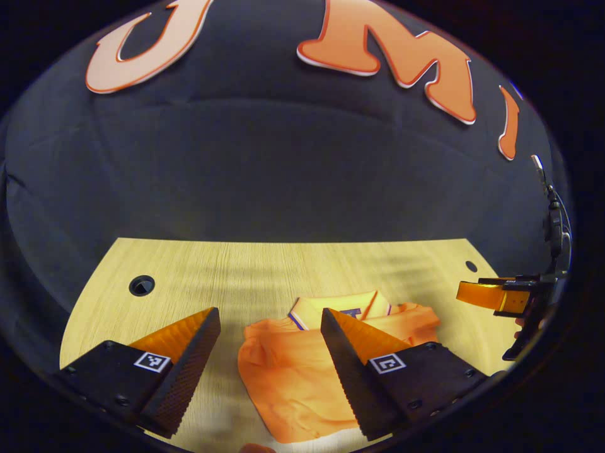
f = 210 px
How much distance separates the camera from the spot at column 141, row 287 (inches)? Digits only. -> 10.7
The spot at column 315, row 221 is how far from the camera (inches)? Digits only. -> 16.0
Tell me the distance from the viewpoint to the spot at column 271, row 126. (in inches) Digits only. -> 10.2
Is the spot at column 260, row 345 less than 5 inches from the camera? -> no
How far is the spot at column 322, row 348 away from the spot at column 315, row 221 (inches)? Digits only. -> 10.5
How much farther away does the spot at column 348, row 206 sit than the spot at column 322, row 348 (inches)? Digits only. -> 6.0
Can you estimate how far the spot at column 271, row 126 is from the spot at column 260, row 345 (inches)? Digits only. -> 14.0
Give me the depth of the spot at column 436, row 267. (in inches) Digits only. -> 17.7
